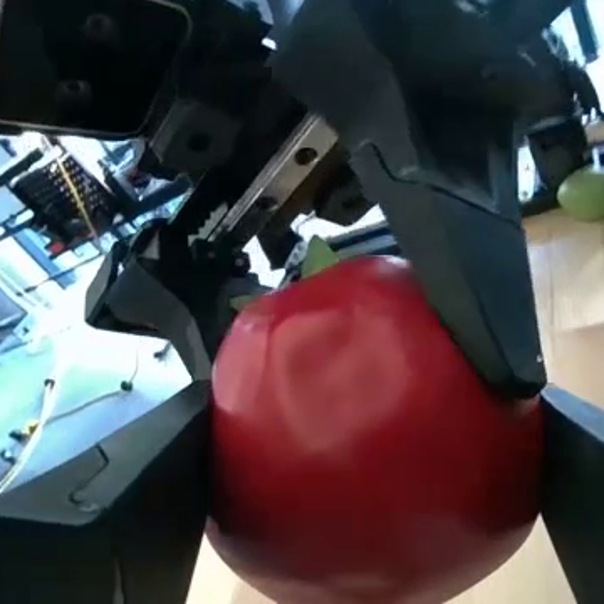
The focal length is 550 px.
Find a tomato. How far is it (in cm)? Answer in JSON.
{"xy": [380, 458], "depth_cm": 8.2}
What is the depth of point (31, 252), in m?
4.514
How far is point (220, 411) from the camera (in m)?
0.092
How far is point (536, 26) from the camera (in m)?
0.127
